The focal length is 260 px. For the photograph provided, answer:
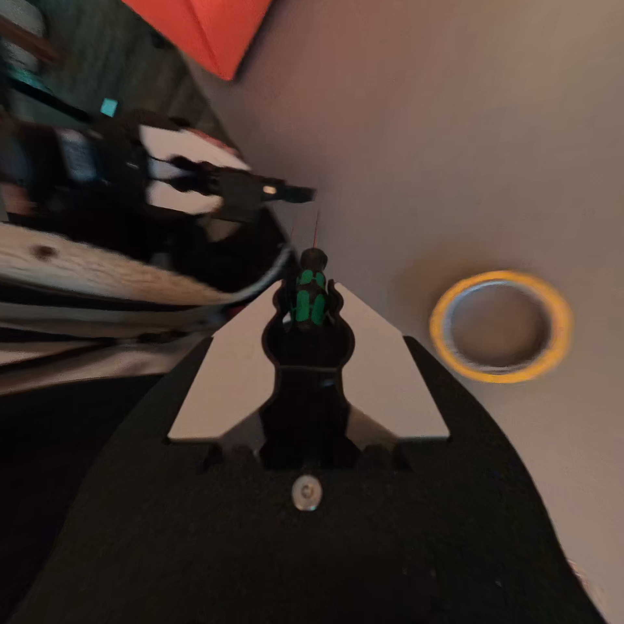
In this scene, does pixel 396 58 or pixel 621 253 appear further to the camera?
pixel 396 58

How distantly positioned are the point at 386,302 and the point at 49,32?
6.11 metres

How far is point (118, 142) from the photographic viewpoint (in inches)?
9.75

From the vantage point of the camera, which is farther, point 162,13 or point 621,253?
point 162,13

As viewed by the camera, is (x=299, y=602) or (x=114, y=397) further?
(x=114, y=397)

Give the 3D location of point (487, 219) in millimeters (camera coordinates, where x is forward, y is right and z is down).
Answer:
(248, 166, -87)

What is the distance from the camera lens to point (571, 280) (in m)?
0.21

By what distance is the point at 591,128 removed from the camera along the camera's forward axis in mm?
209

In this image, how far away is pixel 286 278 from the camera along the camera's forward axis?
0.39 metres

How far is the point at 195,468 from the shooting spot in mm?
57

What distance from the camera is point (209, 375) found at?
0.260 ft

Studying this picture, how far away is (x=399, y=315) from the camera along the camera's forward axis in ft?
0.96

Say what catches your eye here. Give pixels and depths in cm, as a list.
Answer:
- green-and-black screwdriver (310,297): 13.1 cm

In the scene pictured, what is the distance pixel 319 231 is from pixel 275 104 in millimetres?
223

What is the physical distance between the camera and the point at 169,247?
0.41m

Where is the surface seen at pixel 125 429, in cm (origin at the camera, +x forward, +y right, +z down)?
(6.5, -4.6, 2.9)

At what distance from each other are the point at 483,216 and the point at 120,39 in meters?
3.72

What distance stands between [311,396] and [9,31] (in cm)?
567.6
